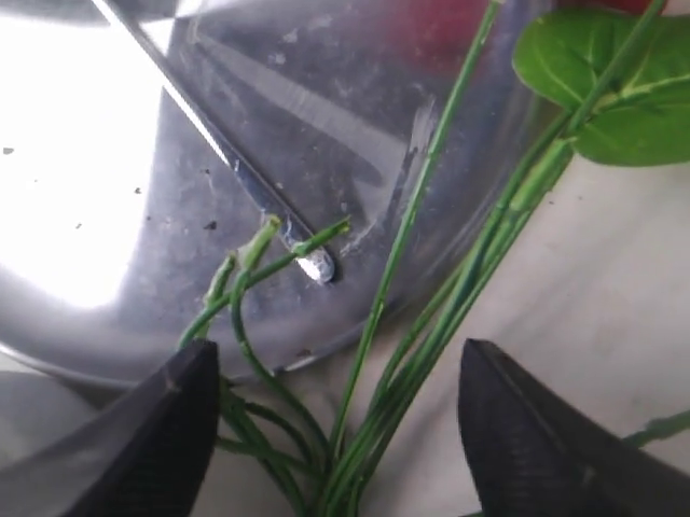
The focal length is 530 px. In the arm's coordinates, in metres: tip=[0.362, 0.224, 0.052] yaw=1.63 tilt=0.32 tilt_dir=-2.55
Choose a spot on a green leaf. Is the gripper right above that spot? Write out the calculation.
Green leaf: pixel (638, 124)
Where the gripper would land: (372, 308)
Error right in the image ≈ 0.072 m
Error up in the image ≈ 0.061 m
Image right, in the arm's axes = (cos(yaw), sin(yaw)) = (cos(1.63), sin(1.63)) = (-0.059, 0.998)
Image up, in the arm's axes = (-sin(yaw), cos(yaw)) = (-0.998, -0.059)
Move = error right * image right + error up * image up = 0.072 * (-0.059, 0.998) + 0.061 * (-0.998, -0.059) = (-0.065, 0.068) m
Goal = tip + move = (0.362, 0.224) + (-0.065, 0.068) = (0.297, 0.292) m
Length of the move = sqrt((-0.065)^2 + 0.068^2) = 0.094 m
Lined up (within 0.02 m)? 0.094 >= 0.02, so no
